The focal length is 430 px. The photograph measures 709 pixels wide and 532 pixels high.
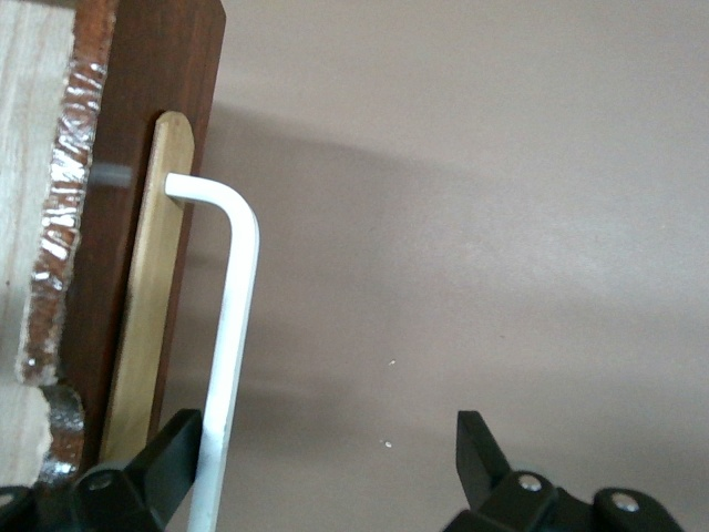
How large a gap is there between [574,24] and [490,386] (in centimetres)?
26.0

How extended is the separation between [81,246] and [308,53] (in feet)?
0.78

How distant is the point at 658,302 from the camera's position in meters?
0.29

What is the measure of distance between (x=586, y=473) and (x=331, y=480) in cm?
17.2

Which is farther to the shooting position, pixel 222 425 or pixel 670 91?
pixel 670 91

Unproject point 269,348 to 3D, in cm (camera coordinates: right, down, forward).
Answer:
(-5.9, 5.2, 28.8)

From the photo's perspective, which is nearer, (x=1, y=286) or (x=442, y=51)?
(x=1, y=286)

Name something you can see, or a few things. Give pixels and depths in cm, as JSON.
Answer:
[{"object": "white handle", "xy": [227, 333], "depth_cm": 13.8}]

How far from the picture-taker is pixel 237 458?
28.5 centimetres

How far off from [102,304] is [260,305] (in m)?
0.17

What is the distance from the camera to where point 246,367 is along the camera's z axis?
0.944 ft

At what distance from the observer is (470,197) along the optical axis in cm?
29.5

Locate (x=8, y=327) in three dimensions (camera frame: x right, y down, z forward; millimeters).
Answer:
(-138, 22, 168)

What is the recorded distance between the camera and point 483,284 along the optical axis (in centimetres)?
29.3

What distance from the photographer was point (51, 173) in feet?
0.35

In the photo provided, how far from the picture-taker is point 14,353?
6.50 inches

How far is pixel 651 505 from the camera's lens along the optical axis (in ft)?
0.31
